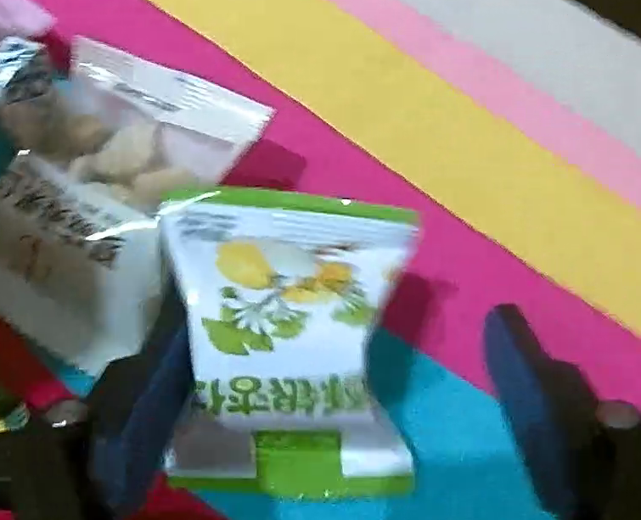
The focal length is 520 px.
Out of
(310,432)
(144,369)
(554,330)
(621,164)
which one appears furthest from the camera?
(621,164)

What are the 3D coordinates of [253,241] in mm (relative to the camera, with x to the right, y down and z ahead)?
(-13, -4, 105)

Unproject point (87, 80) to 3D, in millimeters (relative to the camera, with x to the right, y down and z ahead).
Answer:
(-65, -47, 128)

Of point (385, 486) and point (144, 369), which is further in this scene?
point (385, 486)

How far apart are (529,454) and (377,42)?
0.465 ft

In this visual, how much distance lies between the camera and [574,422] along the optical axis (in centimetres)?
8.0

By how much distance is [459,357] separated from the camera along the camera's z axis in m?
0.136

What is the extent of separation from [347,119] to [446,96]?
3.7 centimetres

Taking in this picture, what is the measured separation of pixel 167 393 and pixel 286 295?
0.100ft

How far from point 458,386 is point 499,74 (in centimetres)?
11.3

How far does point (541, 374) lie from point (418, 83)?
111mm

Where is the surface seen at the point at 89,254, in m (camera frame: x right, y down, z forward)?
(-0.054, 0.000, 0.115)

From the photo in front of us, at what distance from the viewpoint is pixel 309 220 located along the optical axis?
10.3cm

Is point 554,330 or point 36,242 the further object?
point 554,330

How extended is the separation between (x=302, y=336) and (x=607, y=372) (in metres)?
0.098

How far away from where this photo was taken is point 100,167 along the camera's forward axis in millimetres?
124

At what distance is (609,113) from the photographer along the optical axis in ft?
0.569

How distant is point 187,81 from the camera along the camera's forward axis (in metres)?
0.133

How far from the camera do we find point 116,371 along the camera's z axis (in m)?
0.090

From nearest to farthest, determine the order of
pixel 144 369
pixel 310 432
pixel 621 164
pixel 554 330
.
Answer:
pixel 144 369
pixel 310 432
pixel 554 330
pixel 621 164

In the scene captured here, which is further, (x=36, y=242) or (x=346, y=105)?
(x=346, y=105)

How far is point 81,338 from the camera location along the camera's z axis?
11.3 centimetres

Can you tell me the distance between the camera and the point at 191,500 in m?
0.112
